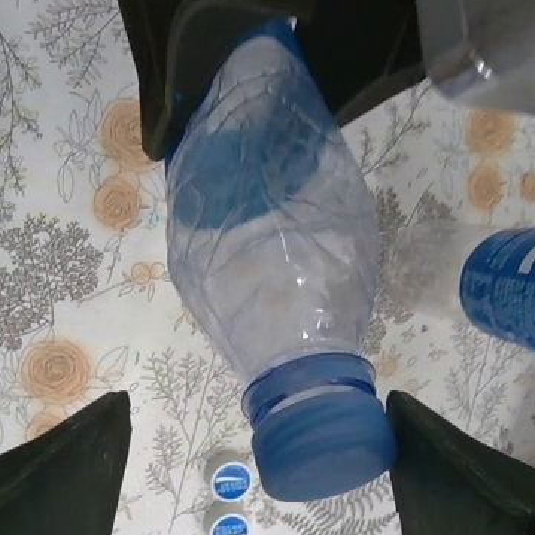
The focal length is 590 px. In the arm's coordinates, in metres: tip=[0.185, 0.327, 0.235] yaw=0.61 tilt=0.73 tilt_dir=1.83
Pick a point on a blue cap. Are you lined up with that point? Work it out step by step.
Blue cap: at (322, 446)
Where the gripper would land, going straight down: (255, 405)
Offset right in the picture ≈ 0.009 m
Offset up in the picture ≈ -0.004 m
Picture right, in the arm's axes = (cos(yaw), sin(yaw)) = (cos(0.61), sin(0.61)) = (0.820, 0.573)
Picture up, in the arm's axes = (-sin(yaw), cos(yaw)) = (-0.573, 0.820)
Move = offset right × picture right + offset up × picture up = 0.009 × (0.820, 0.573) + (-0.004) × (-0.573, 0.820) = (0.010, 0.002) m
Goal = tip + move = (0.185, 0.327) + (0.010, 0.002) = (0.195, 0.329) m
Length of the move = √(0.010² + 0.002²) = 0.010 m
Lined up (within 0.02 m)? 0.010 < 0.02, so yes
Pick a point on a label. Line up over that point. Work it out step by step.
Label: at (514, 279)
Where the gripper would land, going straight down: (255, 405)
Offset right in the picture ≈ 0.147 m
Offset up in the picture ≈ 0.019 m
Picture right, in the arm's axes = (cos(yaw), sin(yaw)) = (cos(0.61), sin(0.61)) = (0.820, 0.573)
Picture up, in the arm's axes = (-sin(yaw), cos(yaw)) = (-0.573, 0.820)
Move = offset right × picture right + offset up × picture up = 0.147 × (0.820, 0.573) + 0.019 × (-0.573, 0.820) = (0.110, 0.100) m
Goal = tip + move = (0.185, 0.327) + (0.110, 0.100) = (0.295, 0.427) m
Length of the move = √(0.110² + 0.100²) = 0.149 m
Lined up to begin with (within 0.02 m)? 0.149 ≥ 0.02, so no
